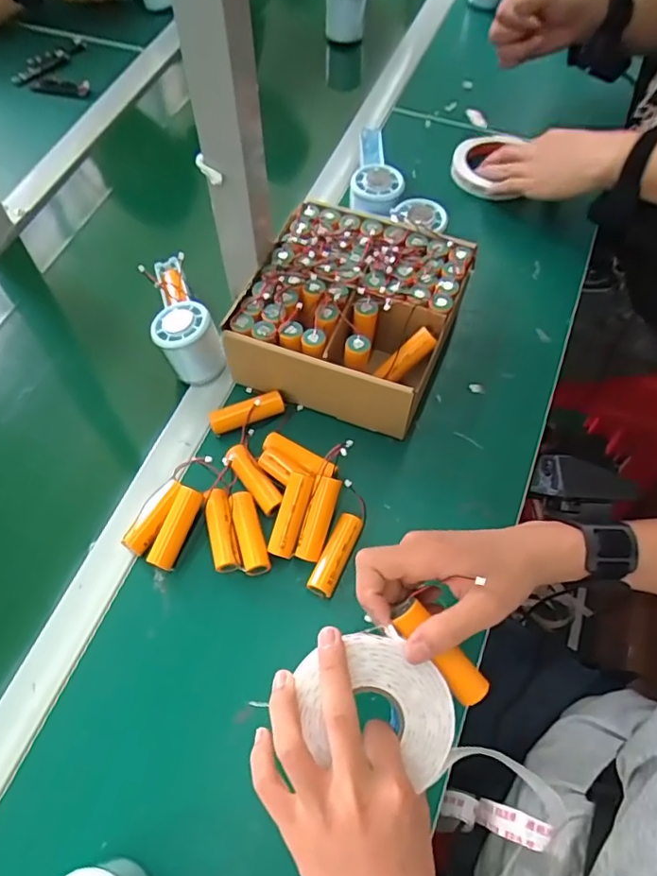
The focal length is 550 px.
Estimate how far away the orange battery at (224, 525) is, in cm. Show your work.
Edge pixels: (214, 488), (229, 571)
Actual size ≈ 7.3 cm
Apparent size = √((229 - 214)² + (571 - 488)²) = 84 px
Depth = focal length · actual size / apparent size = 550 · 7.3 / 84 = 47.8 cm
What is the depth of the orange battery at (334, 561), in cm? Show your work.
Edge pixels: (356, 515), (317, 594)
Actual size ≈ 7.5 cm
Apparent size = √((356 - 317)² + (594 - 515)²) = 88 px
Depth = focal length · actual size / apparent size = 550 · 7.5 / 88 = 46.9 cm
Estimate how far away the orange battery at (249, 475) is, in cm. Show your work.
Edge pixels: (229, 448), (277, 509)
Actual size ≈ 6.9 cm
Apparent size = √((277 - 229)² + (509 - 448)²) = 78 px
Depth = focal length · actual size / apparent size = 550 · 6.9 / 78 = 48.7 cm
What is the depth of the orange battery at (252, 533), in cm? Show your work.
Edge pixels: (239, 491), (259, 574)
Actual size ≈ 7.3 cm
Apparent size = √((259 - 239)² + (574 - 491)²) = 85 px
Depth = focal length · actual size / apparent size = 550 · 7.3 / 85 = 47.2 cm
